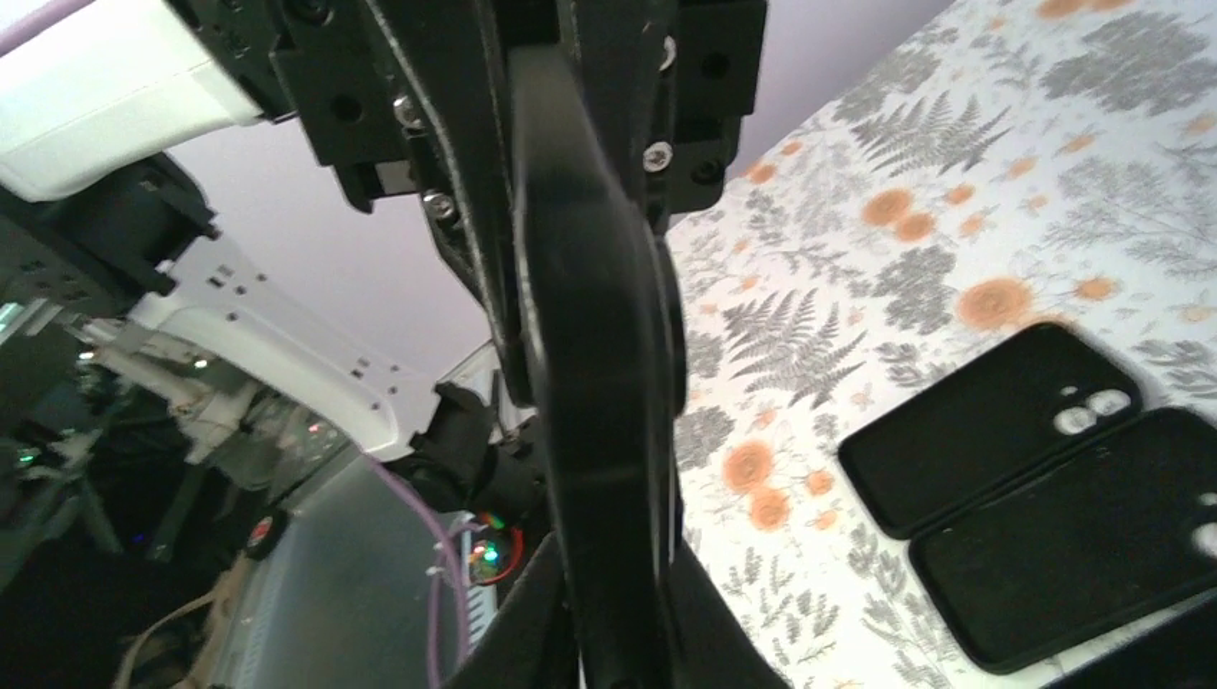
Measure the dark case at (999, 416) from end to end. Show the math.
Actual size ~ 15.2 cm
Opposite edges: (859, 495), (1105, 358)
Size in the image = sqrt((1105 - 859)**2 + (495 - 358)**2) = 282 px
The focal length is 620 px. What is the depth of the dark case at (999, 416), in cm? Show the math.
Depth = focal length * actual size / size in the image = 620 * 15.2 / 282 = 33.4 cm
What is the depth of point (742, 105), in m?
0.145
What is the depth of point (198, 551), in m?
3.218
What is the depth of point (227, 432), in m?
1.303
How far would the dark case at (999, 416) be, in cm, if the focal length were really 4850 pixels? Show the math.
Depth = focal length * actual size / size in the image = 4850 * 15.2 / 282 = 261.4 cm
